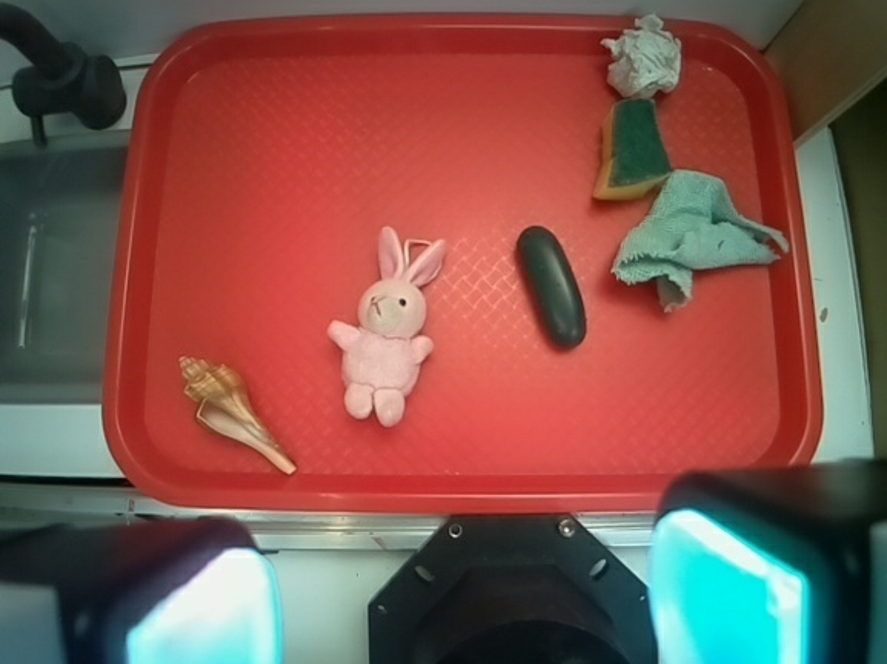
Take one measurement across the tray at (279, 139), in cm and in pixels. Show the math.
True size ≈ 29.8 cm
Edge pixels: (462, 16), (462, 512)
Size in pixels = 512 − 16 = 496 px
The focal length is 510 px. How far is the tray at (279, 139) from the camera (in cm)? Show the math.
Distance = focal length × true size ÷ size in pixels = 510 × 29.8 ÷ 496 = 30.6 cm
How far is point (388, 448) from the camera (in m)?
0.287
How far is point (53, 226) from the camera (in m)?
0.302
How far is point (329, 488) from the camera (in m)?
0.275
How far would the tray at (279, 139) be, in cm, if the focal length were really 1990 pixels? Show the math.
Distance = focal length × true size ÷ size in pixels = 1990 × 29.8 ÷ 496 = 119.6 cm
